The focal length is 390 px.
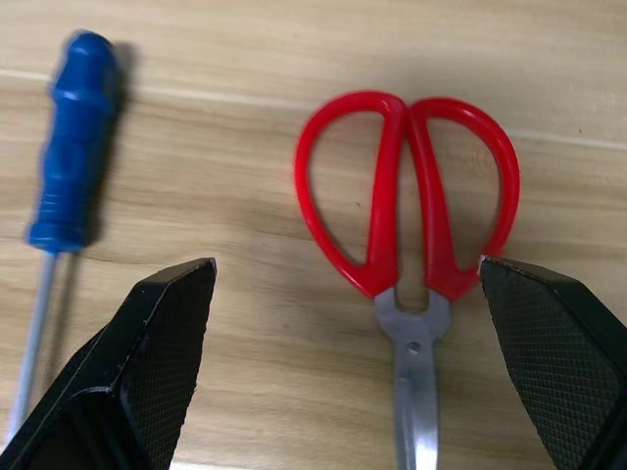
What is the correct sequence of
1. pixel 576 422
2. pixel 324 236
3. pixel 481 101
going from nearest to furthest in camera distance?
pixel 576 422 → pixel 324 236 → pixel 481 101

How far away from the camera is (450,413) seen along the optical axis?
0.135 metres

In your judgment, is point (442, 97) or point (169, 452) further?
point (442, 97)

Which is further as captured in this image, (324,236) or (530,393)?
(324,236)

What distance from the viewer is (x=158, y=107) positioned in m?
0.167

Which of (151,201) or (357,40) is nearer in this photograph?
(151,201)

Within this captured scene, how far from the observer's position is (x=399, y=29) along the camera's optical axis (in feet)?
0.608

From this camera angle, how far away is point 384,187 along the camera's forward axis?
0.151 m

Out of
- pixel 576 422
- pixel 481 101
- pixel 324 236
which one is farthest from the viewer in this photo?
pixel 481 101

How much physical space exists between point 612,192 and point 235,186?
0.162 metres

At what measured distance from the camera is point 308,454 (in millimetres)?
132

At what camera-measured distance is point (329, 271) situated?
15.0 cm

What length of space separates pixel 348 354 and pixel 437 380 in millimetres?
34

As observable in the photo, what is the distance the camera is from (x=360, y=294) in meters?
0.148

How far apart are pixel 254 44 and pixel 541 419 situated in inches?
7.03

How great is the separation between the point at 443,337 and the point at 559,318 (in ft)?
0.257

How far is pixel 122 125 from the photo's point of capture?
6.46 inches

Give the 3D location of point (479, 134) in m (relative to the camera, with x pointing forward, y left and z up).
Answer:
(0.163, -0.071, 0.043)

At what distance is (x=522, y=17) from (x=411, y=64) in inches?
2.63

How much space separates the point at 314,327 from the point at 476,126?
10.7 cm

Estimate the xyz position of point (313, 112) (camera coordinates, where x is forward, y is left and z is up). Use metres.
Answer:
(0.171, -0.001, 0.055)

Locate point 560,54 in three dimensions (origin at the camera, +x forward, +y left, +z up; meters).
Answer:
(0.186, -0.122, 0.089)

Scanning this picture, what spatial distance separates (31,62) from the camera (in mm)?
170
